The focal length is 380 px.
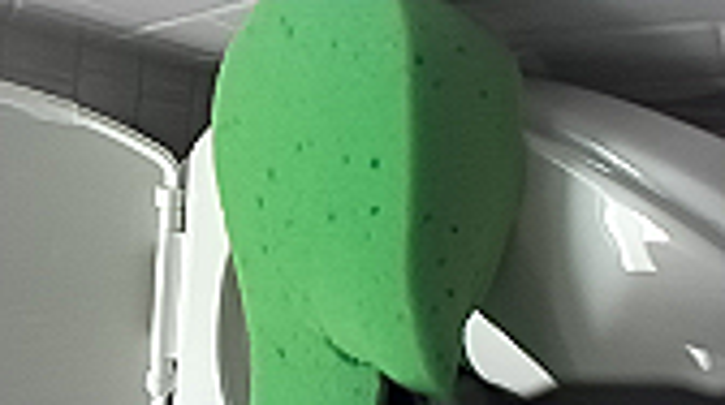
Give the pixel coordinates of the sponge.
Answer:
[368,196]

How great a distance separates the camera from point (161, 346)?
36.3 centimetres

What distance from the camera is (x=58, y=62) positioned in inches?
20.71

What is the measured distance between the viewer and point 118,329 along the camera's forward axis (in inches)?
14.12

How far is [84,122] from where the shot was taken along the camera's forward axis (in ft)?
1.063

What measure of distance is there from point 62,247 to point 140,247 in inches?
2.38

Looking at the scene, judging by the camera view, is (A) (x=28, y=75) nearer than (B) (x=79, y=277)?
No

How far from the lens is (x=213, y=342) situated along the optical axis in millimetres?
336

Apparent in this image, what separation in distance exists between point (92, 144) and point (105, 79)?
0.295 m

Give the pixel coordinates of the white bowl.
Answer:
(614, 269)

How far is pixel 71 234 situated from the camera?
334mm

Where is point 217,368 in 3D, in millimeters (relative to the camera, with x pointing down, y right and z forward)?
(144, -119, 332)

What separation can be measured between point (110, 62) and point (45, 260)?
362 mm

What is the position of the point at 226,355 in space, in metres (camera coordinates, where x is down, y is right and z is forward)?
(0.134, -0.112, 0.335)

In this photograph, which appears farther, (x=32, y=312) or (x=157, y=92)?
(x=157, y=92)

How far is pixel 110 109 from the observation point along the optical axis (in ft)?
1.882

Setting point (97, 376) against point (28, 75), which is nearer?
point (97, 376)

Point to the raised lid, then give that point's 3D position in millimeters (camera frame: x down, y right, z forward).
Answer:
[75,247], at (38, -248, 336)

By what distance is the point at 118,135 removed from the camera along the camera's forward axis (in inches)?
13.27

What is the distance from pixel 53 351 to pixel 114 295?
0.065 m
